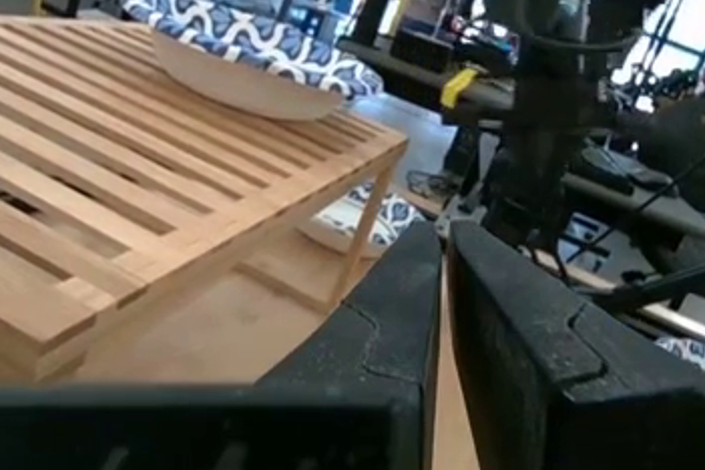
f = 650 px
Compute the distance between the fingertips and the blue-patterned bowl at pixel x=223, y=49. Measure in millimeters. Tell me briefly.
Answer:
roughly 294 mm
